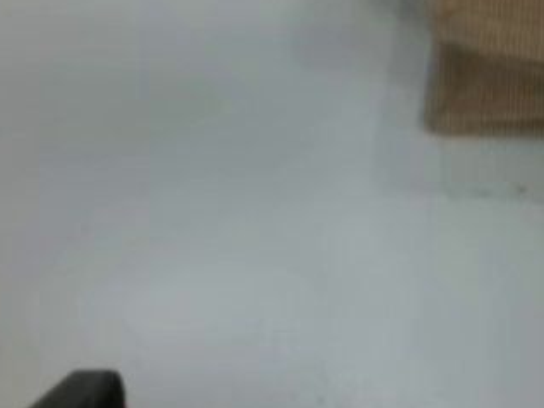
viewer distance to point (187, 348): 14.3 inches
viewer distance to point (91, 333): 14.6 inches
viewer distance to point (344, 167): 15.2 inches
